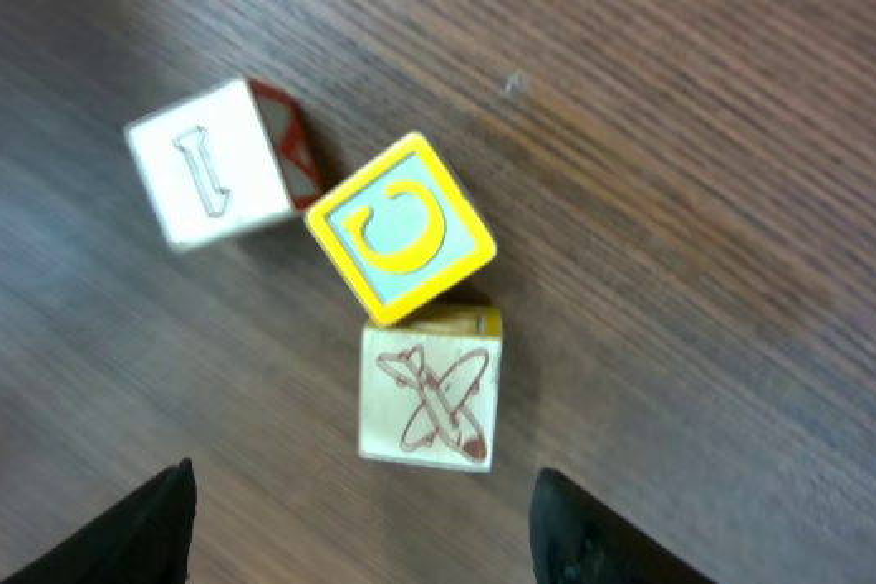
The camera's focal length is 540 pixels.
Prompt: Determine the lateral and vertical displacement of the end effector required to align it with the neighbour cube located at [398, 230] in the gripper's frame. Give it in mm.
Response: 7 right, then 38 up

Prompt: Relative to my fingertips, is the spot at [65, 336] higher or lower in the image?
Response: Higher.

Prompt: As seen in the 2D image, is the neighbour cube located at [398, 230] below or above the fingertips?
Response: Above.

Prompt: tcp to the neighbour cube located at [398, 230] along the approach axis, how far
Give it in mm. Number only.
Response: 32

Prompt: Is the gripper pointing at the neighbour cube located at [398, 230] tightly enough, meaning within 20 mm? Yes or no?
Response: No.

